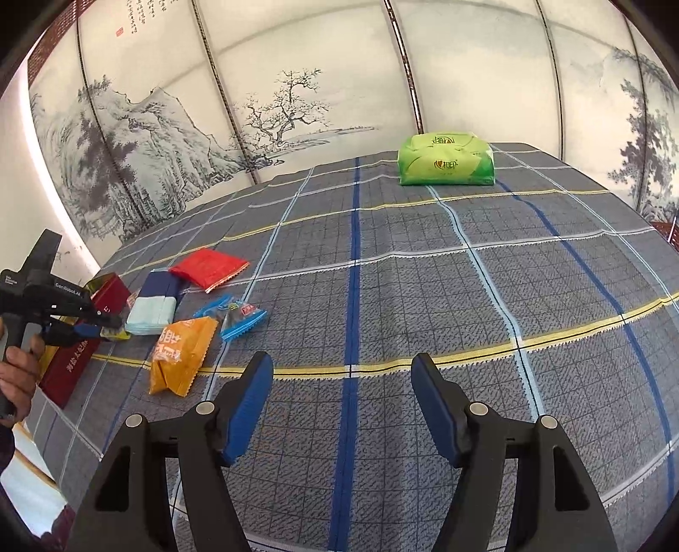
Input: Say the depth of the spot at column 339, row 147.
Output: 626 mm
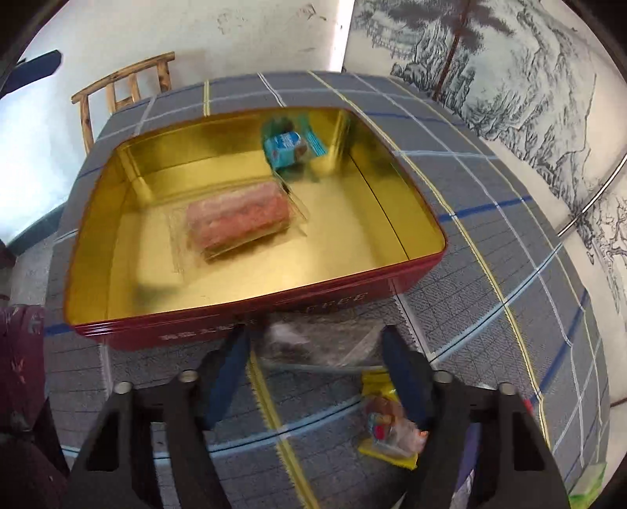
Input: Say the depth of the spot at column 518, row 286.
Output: 187 mm
